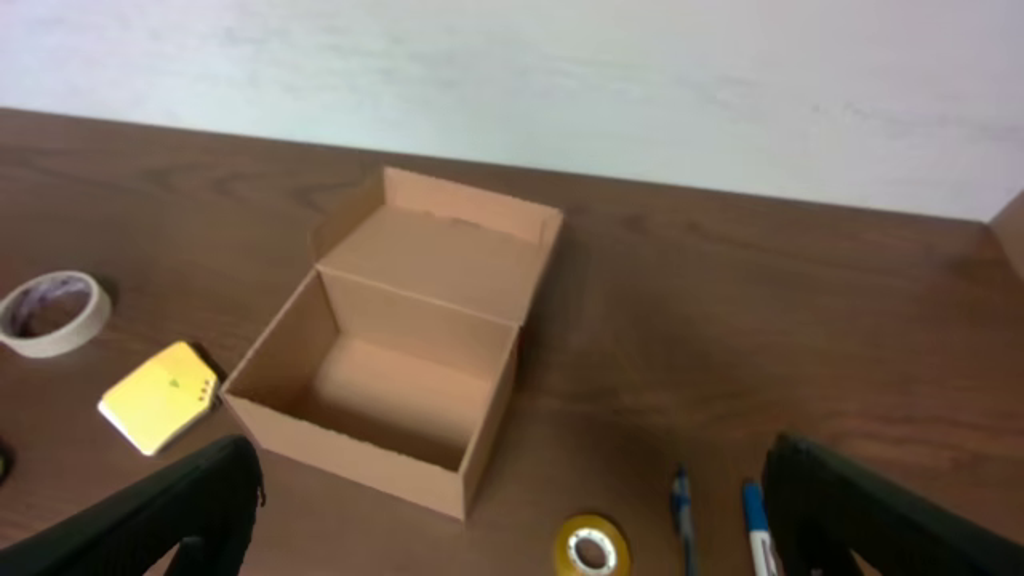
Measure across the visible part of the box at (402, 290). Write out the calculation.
Actual span ≈ 29.0 cm
Opposite edges: (338, 473), (441, 181)
Span in pixels = √((441 − 338)² + (473 − 181)²) = 310 px
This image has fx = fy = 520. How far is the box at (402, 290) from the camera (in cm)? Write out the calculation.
Depth = focal length × actual span / span in pixels = 520 × 29.0 / 310 = 48.6 cm
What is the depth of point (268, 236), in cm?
61.4
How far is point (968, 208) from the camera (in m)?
0.66
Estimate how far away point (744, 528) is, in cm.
42.6
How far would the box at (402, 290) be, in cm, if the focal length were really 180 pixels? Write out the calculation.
Depth = focal length × actual span / span in pixels = 180 × 29.0 / 310 = 16.8 cm
